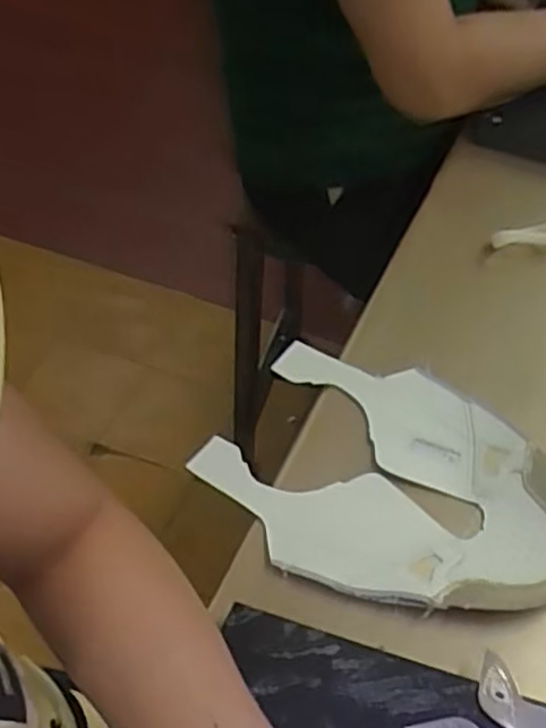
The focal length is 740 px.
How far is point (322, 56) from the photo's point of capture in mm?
781

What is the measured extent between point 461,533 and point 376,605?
0.075 meters

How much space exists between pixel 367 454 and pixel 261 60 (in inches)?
20.57

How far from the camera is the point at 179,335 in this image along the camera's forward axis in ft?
5.064

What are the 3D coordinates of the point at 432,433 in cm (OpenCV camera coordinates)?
(11.0, 4.9, 49.7)

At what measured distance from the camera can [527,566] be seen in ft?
1.378

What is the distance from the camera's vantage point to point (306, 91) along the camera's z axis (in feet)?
2.610

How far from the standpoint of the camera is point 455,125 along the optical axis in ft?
2.358

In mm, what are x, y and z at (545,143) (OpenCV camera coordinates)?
(238, -180, 673)

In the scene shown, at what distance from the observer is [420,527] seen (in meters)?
0.451

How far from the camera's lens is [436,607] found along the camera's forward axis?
40.4 cm

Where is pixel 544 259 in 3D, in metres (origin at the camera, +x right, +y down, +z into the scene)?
(0.220, -0.078, 0.606)

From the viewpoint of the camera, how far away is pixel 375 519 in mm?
458

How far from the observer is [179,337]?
5.065 feet

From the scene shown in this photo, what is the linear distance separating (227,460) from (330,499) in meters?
0.075
